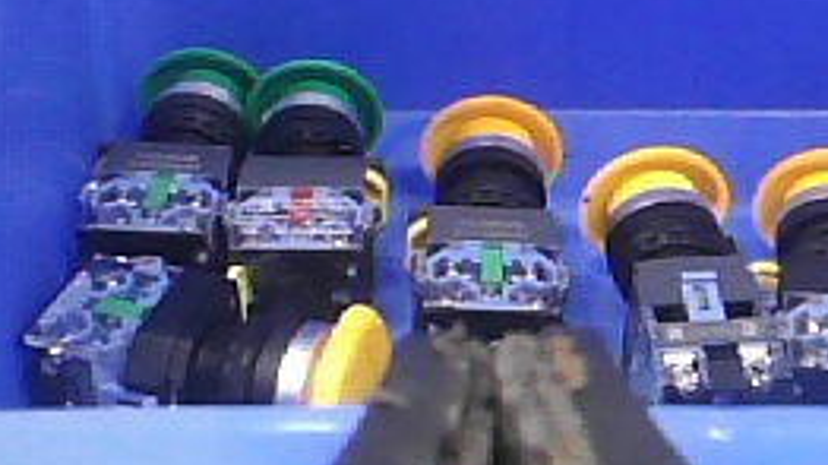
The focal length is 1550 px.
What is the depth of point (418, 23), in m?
0.450
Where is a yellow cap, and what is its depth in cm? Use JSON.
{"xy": [646, 169], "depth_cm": 38.3}
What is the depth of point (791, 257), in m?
0.369
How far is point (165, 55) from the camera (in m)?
0.440
